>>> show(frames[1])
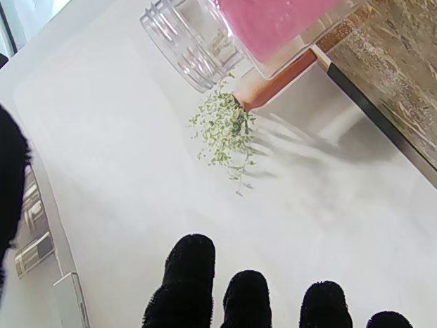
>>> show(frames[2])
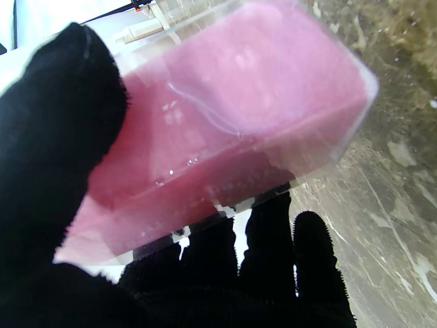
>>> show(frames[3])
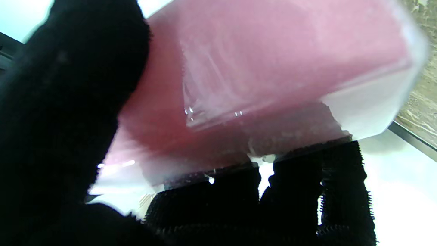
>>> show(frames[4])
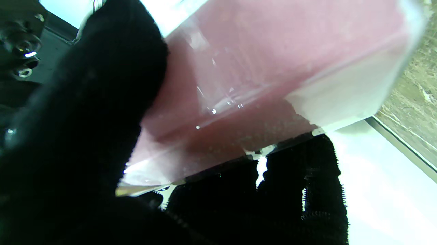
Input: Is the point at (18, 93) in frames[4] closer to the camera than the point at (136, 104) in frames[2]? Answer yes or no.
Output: no
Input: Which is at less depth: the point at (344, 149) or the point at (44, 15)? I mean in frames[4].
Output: the point at (44, 15)
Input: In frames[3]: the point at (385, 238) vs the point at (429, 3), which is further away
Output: the point at (385, 238)
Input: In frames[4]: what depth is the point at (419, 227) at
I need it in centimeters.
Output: 38.1 centimetres
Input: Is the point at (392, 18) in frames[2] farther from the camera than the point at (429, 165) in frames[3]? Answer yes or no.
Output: no
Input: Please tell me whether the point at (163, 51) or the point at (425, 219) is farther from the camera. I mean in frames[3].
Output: the point at (425, 219)
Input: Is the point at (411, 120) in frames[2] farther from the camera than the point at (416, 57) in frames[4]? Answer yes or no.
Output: no
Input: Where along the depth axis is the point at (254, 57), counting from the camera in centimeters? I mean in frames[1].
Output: 18.1 centimetres
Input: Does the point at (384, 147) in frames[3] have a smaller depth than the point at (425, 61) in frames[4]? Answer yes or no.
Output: no
